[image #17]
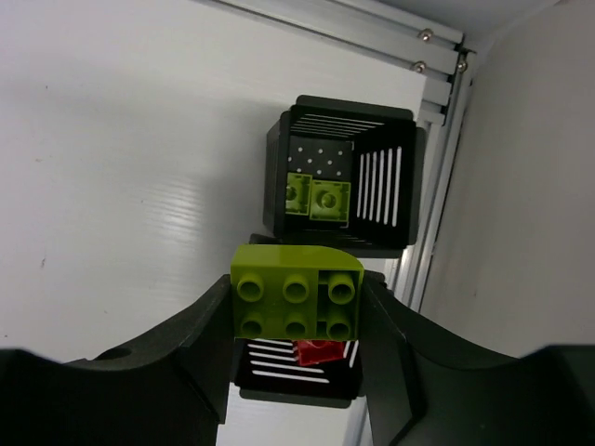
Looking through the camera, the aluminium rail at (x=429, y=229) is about 14.4 inches away.
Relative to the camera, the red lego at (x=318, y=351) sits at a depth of 9.4 inches.
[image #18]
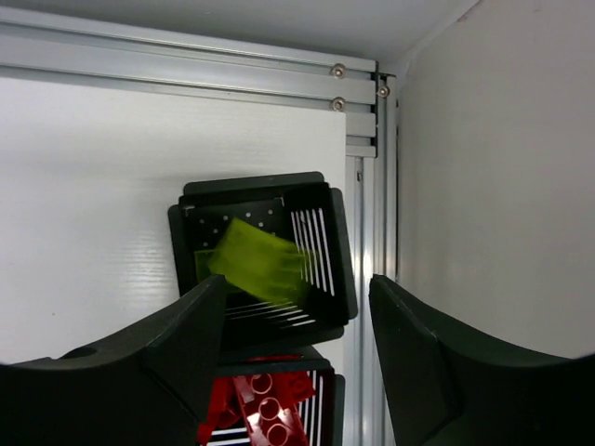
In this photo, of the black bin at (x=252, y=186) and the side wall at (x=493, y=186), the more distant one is the side wall.
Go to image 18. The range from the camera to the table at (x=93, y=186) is 9.7 inches.
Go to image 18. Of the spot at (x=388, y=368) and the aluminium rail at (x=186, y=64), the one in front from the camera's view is the spot at (x=388, y=368).
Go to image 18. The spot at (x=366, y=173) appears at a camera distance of 12.9 inches.
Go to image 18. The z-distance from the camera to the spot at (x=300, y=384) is 8.4 inches.
